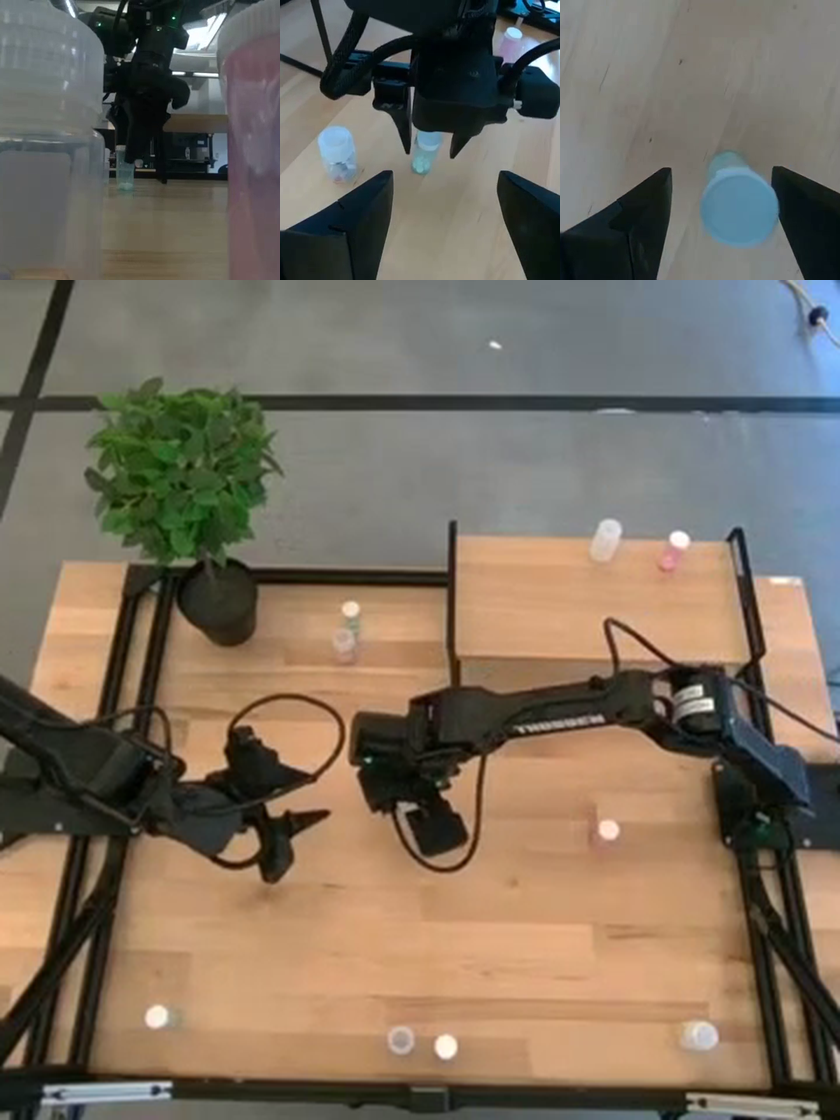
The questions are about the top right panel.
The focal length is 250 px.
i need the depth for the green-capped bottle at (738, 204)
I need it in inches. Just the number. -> 3.3
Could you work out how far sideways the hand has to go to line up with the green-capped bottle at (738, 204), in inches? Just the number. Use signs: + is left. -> -0.1
